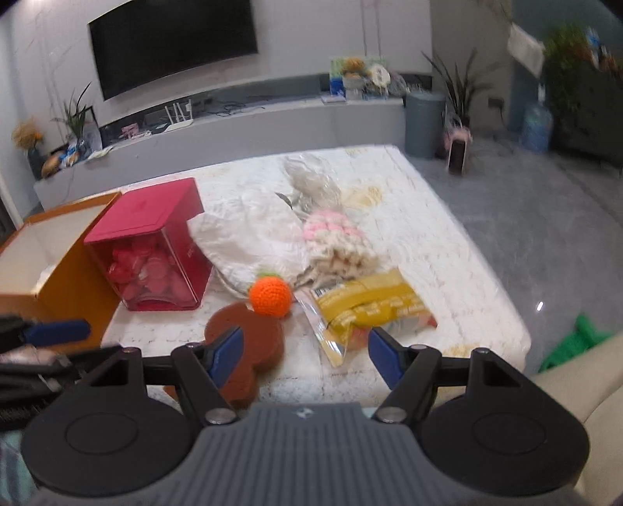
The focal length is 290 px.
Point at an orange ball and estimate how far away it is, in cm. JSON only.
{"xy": [269, 294], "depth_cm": 26.9}
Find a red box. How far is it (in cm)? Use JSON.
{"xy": [146, 252], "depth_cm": 27.1}
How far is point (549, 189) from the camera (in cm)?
120.2
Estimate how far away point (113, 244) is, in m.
0.275
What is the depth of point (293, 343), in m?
0.278
